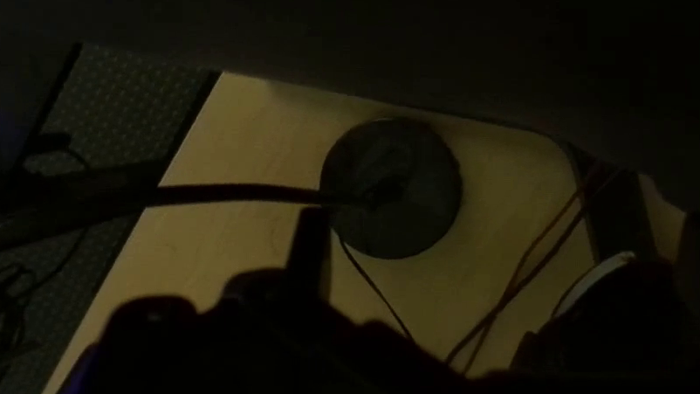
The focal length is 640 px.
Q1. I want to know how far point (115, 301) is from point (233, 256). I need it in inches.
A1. 4.9 in or so.

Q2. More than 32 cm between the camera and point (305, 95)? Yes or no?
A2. yes

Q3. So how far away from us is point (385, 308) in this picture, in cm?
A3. It's about 56.9 cm away.

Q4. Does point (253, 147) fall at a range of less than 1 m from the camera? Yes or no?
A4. yes

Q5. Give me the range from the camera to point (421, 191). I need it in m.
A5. The camera is 0.535 m from point (421, 191).

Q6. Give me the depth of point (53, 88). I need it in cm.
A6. It's about 64.5 cm away.

